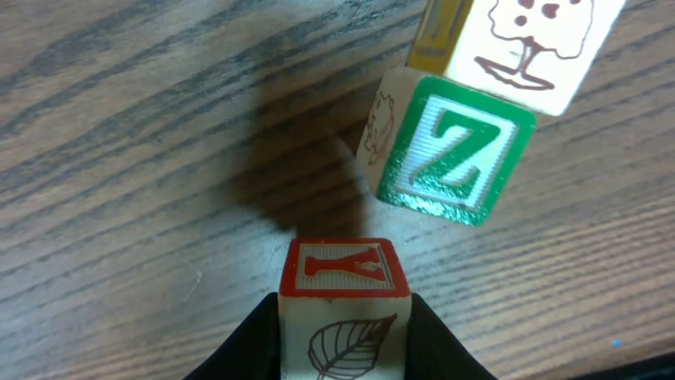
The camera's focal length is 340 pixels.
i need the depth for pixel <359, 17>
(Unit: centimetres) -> 9.2
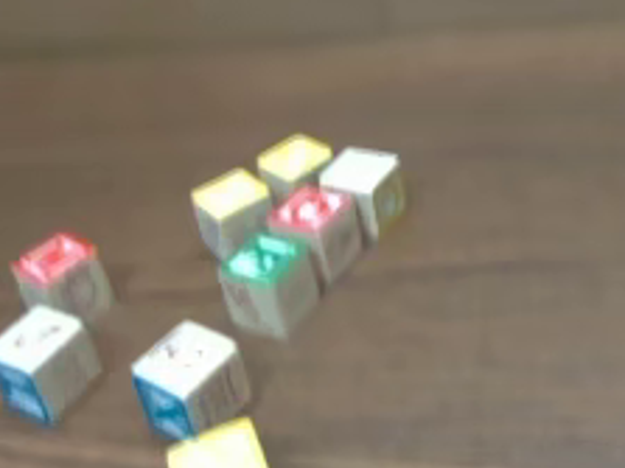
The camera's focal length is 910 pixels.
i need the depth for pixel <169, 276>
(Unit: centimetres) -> 45.0
